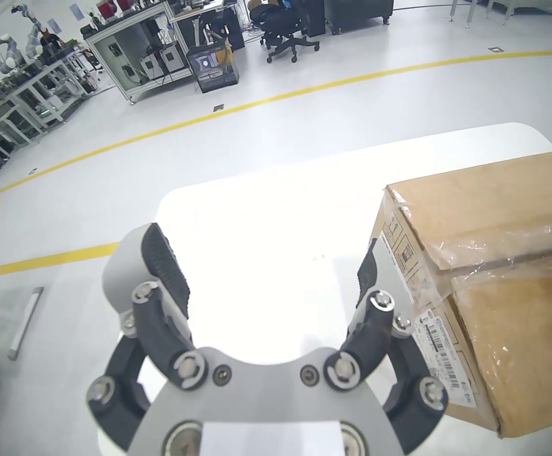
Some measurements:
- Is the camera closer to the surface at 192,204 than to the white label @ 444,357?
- no
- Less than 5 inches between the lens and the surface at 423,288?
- no
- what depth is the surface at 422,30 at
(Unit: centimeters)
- The surface at 422,30 sits about 214.4 centimeters away.
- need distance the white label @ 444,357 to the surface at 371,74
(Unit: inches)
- Roughly 93.7 inches.
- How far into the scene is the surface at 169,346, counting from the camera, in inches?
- It's 2.5 inches away.
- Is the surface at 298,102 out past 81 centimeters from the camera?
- yes
